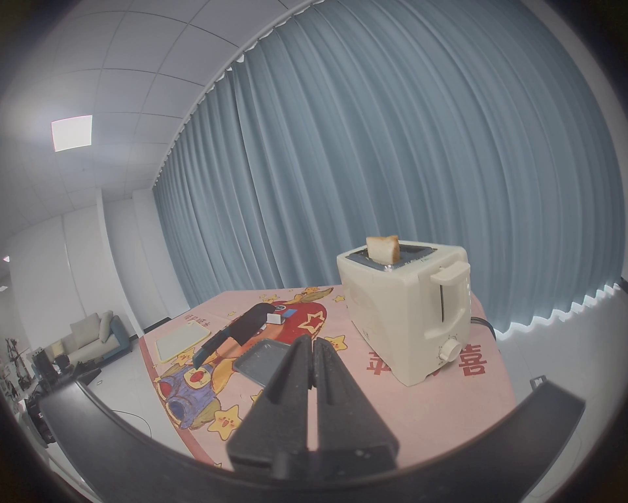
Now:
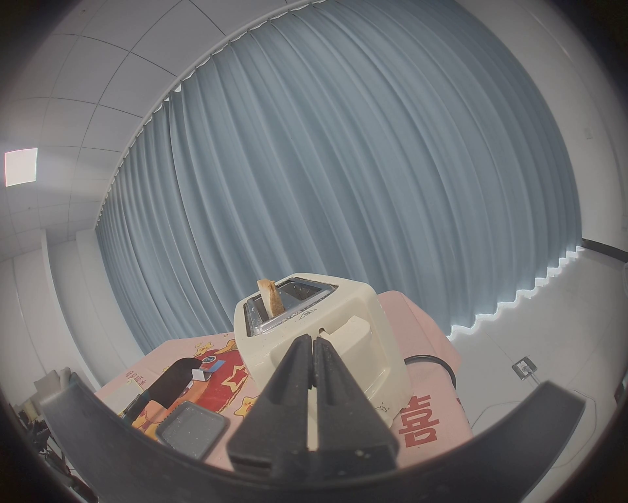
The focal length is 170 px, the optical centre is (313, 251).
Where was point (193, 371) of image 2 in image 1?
[268, 315]
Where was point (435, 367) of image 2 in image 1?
[486, 329]
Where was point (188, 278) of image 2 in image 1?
[247, 238]
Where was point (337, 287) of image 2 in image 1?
[436, 249]
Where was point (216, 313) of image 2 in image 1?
[269, 272]
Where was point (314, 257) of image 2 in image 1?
[374, 234]
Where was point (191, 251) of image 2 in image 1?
[254, 214]
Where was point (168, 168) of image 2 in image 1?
[235, 135]
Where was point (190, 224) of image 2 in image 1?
[255, 188]
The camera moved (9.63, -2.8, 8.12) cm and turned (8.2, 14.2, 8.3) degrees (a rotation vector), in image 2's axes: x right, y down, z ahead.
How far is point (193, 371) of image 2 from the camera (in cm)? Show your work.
Match in image 1: (268, 315)
Lens distortion: too large to triangulate
Depth by eye ≈ 31.4 cm
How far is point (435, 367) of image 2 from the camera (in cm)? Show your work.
Match in image 1: (486, 329)
Lens distortion: too large to triangulate
Depth by eye ≈ 16.4 cm
